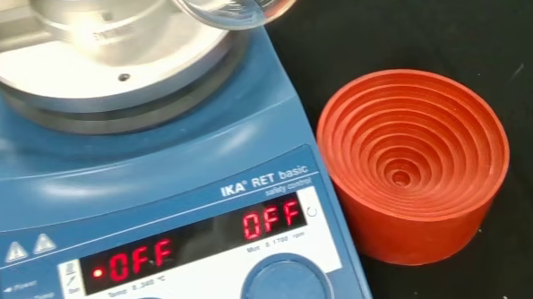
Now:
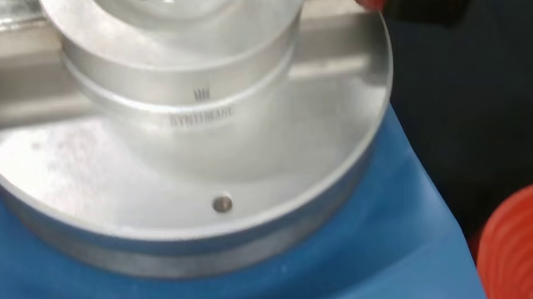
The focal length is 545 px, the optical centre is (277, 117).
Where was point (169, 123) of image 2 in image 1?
[93, 38]
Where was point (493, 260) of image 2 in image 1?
[335, 124]
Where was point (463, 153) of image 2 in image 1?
[351, 77]
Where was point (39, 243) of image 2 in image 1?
[30, 128]
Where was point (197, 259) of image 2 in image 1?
[119, 119]
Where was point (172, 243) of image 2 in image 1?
[96, 102]
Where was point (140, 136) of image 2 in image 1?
[78, 49]
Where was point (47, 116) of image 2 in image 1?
[25, 44]
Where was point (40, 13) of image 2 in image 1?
out of view
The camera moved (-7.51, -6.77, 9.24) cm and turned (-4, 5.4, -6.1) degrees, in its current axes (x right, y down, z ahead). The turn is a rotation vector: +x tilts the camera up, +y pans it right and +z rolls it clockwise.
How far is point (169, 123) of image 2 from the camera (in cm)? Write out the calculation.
Match in image 1: (93, 38)
Lens distortion: small
Without the rotation = (93, 38) rotated by (4, -5.4, 6.1) degrees = (43, -28)
Shift in y = -28 − 123 = -151 px
Pixels from centre = -28 − 117 = -145 px
Depth = (focal length × move down − pixels from centre × move ahead) ÷ shift = (545 × (-6.77) − (-145) × 9.24) ÷ (-151) = (-3689.65 − (-1339.8)) ÷ (-151) = -2349.85 ÷ (-151) = 15.6 cm
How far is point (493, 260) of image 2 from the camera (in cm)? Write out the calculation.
Match in image 1: (335, 124)
Lens distortion: small
Without the rotation = (335, 124) rotated by (4, -5.4, 6.1) degrees = (284, 89)
Shift in x = 284 − 493 = -209 px
Pixels from centre = 284 − 277 = 7 px
Depth = (focal length × move right − pixels from centre × move ahead) ÷ shift = (545 × (-7.51) − 7 × 9.24) ÷ (-209) = (-4092.95 − 64.68) ÷ (-209) = -4157.63 ÷ (-209) = 19.9 cm
